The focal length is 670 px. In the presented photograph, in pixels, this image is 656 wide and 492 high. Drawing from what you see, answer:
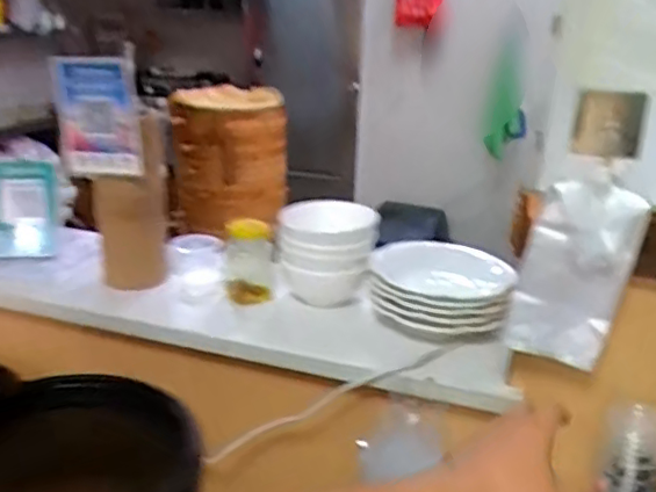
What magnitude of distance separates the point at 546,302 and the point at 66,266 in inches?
28.45

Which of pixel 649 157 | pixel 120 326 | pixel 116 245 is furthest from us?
pixel 116 245

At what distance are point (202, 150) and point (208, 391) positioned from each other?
1564 millimetres

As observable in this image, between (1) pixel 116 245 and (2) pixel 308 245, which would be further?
(1) pixel 116 245

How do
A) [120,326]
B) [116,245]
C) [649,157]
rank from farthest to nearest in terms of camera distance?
[116,245] → [120,326] → [649,157]

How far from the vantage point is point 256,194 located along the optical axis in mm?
2781

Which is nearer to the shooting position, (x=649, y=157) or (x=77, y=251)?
(x=649, y=157)

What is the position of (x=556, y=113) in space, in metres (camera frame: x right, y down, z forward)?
(0.242, -0.141, 0.713)

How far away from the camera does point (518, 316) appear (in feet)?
2.426

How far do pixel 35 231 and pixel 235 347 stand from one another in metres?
0.413

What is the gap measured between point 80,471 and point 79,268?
502 mm

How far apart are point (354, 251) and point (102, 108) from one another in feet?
1.256

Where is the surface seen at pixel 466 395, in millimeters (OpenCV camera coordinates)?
(165, 178, 802)

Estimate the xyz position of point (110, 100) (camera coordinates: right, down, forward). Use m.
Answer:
(-0.281, -0.188, 0.869)

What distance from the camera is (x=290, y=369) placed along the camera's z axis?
874mm

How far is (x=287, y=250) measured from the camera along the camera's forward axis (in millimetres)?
929

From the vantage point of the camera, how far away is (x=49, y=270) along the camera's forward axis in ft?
3.396

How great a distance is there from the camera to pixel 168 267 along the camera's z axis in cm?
109.6

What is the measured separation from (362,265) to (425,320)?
0.113 meters

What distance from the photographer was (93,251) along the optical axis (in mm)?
1113

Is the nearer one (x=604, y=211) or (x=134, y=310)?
(x=604, y=211)

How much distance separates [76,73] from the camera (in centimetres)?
88.2

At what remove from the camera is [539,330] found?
72.8cm
